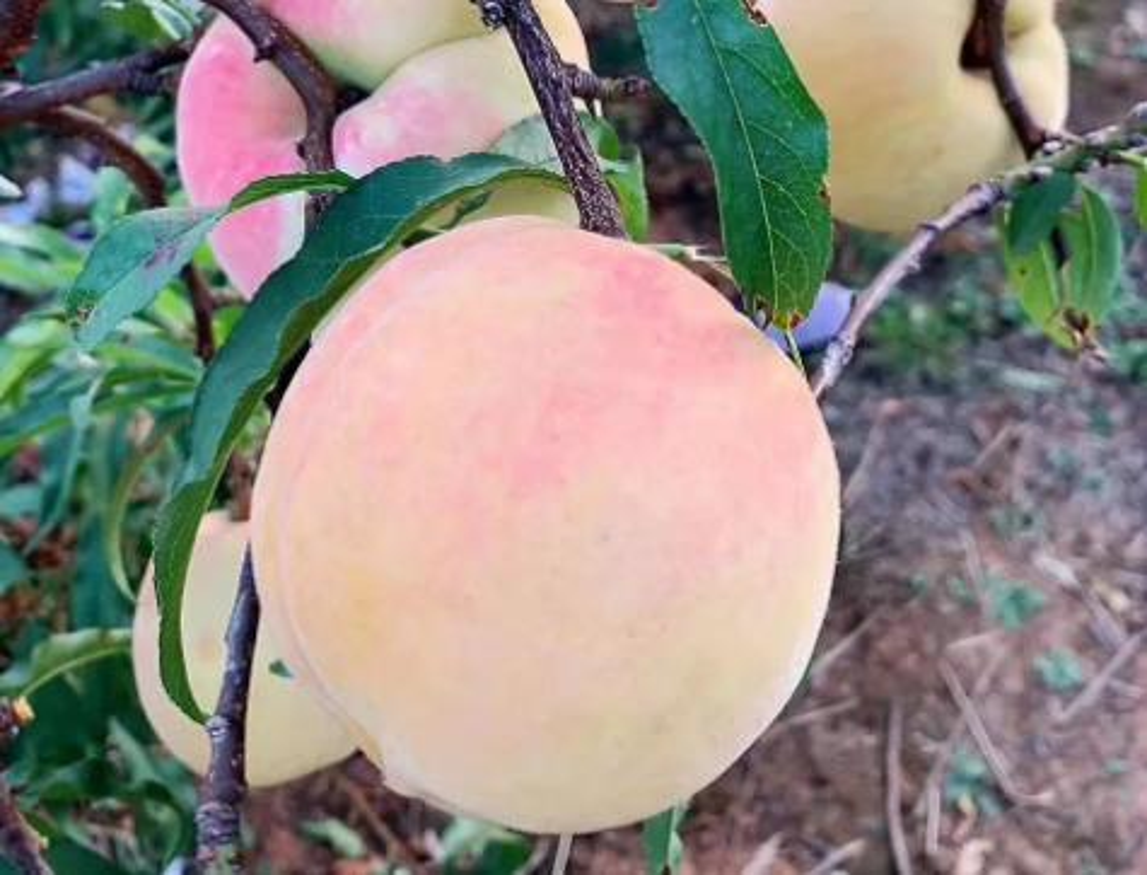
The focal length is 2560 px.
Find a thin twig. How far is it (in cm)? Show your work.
Pixel: (148, 196)
Edges: (73, 107), (213, 354)
Span in the image = sqrt((213 - 73)**2 + (354 - 107)**2) = 284 px
Actual span ~ 5.7 cm
Depth = focal length * actual span / span in the image = 2560 * 5.7 / 284 = 51.4 cm
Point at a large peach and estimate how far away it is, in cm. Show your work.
Pixel: (546, 528)
Edges: (450, 233), (648, 813)
Span in the image = sqrt((648 - 450)**2 + (813 - 233)**2) = 613 px
Actual span ~ 7.7 cm
Depth = focal length * actual span / span in the image = 2560 * 7.7 / 613 = 32.2 cm
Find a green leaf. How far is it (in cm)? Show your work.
Pixel: (286, 339)
Edges: (160, 668), (416, 160)
Span in the image = sqrt((416 - 160)**2 + (668 - 160)**2) = 569 px
Actual span ~ 7.7 cm
Depth = focal length * actual span / span in the image = 2560 * 7.7 / 569 = 34.6 cm
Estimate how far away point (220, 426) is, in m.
0.338
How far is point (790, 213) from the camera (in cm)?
34.5
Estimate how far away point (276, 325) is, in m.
0.344
